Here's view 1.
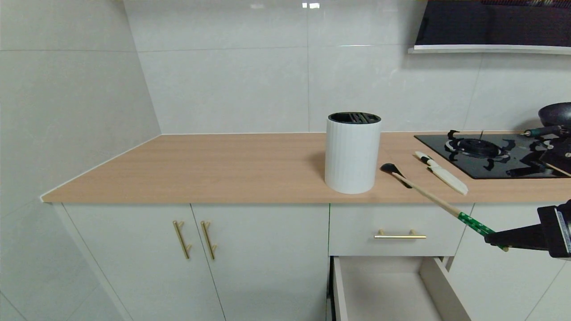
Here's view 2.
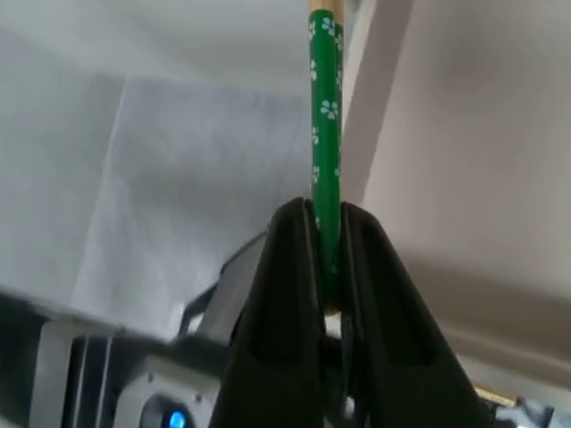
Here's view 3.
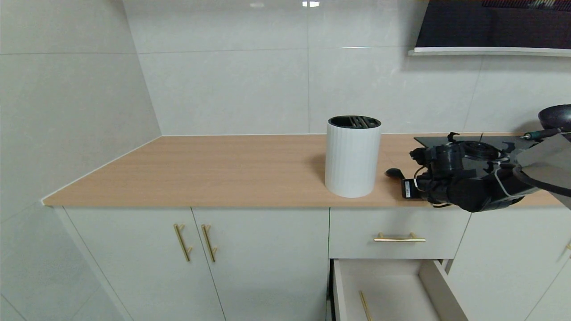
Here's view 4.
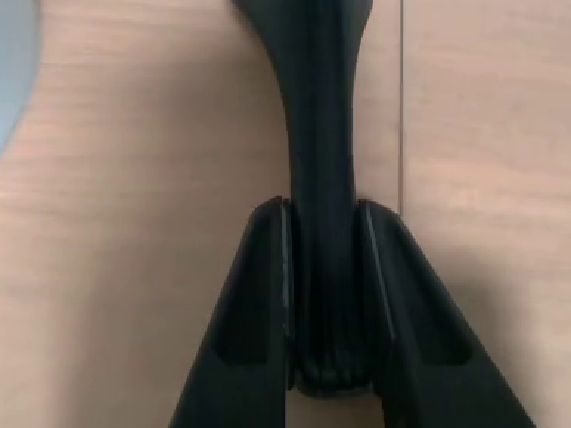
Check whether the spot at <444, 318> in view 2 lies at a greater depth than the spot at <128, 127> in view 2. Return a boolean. false
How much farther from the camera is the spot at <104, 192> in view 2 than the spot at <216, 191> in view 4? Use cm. 115.3
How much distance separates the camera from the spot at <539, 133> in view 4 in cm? 14.3
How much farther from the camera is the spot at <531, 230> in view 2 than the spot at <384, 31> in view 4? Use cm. 38.9
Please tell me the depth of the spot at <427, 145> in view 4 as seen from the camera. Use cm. 14.2
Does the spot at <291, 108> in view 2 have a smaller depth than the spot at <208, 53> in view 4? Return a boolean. false
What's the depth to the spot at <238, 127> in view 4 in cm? 14.5
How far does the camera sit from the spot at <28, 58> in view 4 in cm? 15.0
